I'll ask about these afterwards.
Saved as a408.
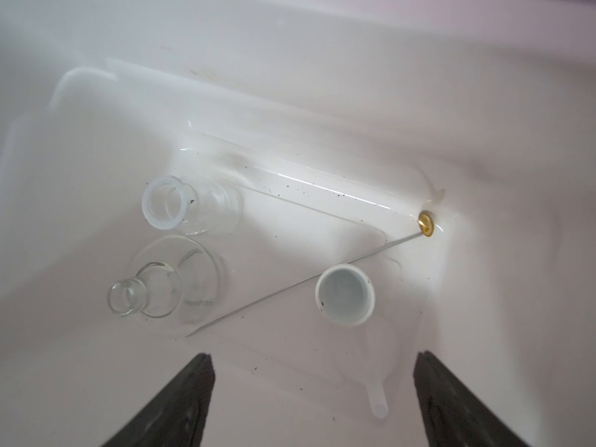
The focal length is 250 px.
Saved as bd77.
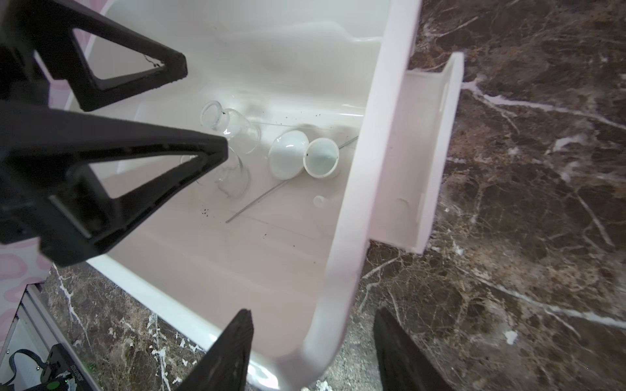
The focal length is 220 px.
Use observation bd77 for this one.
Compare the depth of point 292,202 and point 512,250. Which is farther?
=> Point 292,202.
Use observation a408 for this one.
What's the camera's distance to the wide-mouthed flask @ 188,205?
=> About 173 mm.
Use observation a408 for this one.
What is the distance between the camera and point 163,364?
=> About 261 mm.
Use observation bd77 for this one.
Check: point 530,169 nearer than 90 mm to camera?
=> No.
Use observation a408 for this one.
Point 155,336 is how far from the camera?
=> About 264 mm.
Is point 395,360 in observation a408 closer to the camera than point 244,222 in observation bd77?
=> Yes.
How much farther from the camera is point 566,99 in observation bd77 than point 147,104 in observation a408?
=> 27 mm.
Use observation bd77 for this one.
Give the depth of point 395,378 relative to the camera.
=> About 73 mm.
